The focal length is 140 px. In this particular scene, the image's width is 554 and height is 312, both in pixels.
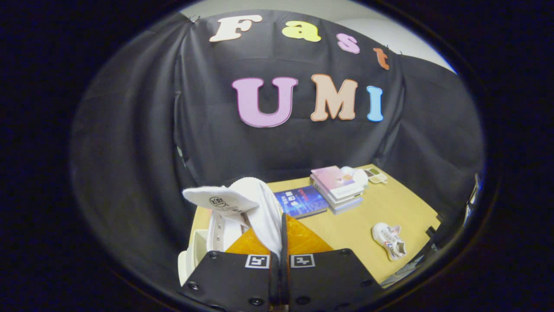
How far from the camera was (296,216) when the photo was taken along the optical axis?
1.629ft

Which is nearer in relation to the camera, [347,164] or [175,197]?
[175,197]

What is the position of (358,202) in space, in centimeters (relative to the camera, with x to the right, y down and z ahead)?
(35.5, 21.3, 55.2)

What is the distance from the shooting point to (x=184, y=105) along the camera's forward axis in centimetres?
56.3

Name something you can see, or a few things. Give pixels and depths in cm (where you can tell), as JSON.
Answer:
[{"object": "white shoe", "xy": [251, 207]}, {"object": "tabletop", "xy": [389, 207], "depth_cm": 51.2}]

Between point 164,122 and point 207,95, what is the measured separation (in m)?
0.270

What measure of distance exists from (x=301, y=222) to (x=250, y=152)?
1.626ft

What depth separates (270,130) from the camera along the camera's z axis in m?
0.746

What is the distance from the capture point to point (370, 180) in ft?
2.494

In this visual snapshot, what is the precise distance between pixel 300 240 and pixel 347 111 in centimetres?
91.2

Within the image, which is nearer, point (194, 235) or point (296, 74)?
point (194, 235)

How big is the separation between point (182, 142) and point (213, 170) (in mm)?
258

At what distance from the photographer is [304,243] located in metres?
0.086

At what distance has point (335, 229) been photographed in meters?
0.460

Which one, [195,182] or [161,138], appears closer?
[161,138]

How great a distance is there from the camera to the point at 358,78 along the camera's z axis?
683 mm

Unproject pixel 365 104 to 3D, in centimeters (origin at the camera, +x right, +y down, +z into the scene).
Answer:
(58.9, -45.0, 78.1)

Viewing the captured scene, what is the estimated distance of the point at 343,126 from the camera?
0.824 meters
